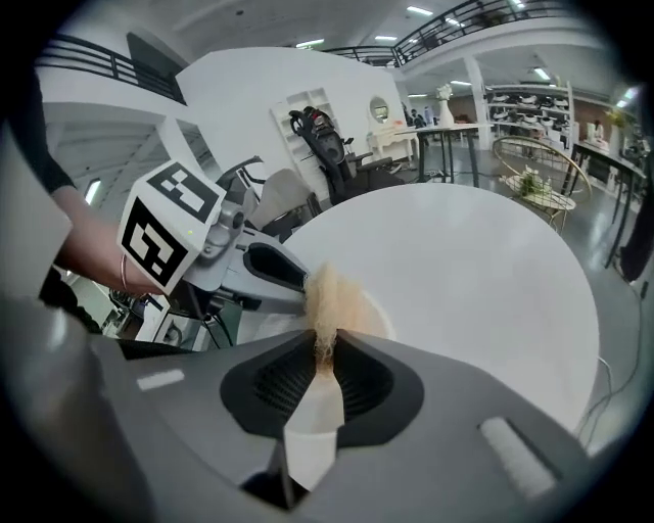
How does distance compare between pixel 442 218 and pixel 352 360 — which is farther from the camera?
pixel 442 218

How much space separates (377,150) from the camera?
8.734 feet

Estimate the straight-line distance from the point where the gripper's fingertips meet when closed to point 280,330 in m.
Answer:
0.071

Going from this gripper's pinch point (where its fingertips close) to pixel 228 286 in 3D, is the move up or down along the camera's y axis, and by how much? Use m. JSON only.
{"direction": "up", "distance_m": 0.030}

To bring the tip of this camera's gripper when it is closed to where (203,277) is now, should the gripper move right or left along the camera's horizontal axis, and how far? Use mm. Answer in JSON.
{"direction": "left", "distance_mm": 76}

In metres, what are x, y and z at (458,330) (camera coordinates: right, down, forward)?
(0.116, 0.066, 0.103)

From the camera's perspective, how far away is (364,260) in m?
0.212

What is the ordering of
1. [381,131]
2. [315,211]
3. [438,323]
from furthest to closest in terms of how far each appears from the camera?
[381,131], [315,211], [438,323]

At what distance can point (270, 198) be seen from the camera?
89.2 centimetres

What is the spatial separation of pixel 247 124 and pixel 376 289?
10.807ft

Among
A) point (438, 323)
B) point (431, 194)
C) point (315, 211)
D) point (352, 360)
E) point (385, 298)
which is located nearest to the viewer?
point (352, 360)

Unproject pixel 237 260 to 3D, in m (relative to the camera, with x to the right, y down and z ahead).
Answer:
(-0.075, 0.005, 0.122)

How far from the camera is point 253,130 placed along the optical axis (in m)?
2.112

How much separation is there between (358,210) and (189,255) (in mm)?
298

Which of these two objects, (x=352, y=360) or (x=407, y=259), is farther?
(x=407, y=259)

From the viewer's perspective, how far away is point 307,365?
0.093 meters

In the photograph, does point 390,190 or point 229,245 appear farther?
point 390,190

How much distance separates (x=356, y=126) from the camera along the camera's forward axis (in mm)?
2425

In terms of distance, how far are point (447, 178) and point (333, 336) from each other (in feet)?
6.888

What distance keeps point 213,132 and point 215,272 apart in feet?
11.336

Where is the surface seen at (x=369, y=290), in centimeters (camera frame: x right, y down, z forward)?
(5.2, 4.2, 17.6)

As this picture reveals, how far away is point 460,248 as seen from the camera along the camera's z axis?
15.6cm

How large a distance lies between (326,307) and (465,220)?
23.5cm

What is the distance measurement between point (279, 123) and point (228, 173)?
5.140 ft

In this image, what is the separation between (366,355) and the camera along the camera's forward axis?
7.0 centimetres

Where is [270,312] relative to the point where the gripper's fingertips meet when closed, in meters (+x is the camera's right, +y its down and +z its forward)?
(-0.039, -0.005, 0.015)

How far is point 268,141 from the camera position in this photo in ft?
7.375
